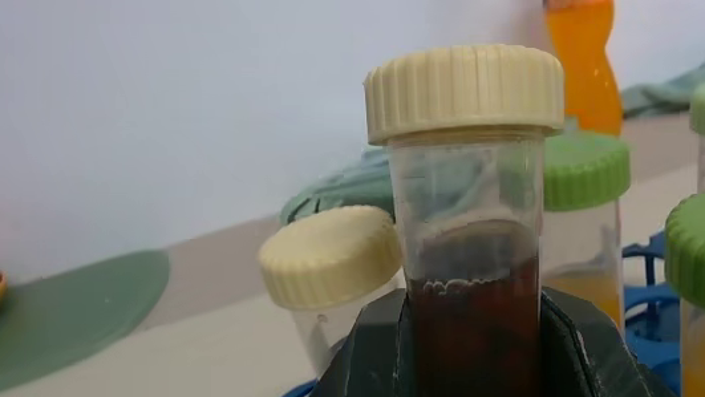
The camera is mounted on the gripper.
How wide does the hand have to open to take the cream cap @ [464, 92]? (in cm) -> 1.1 centimeters.
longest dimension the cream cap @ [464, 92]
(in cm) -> 3.0 centimeters.
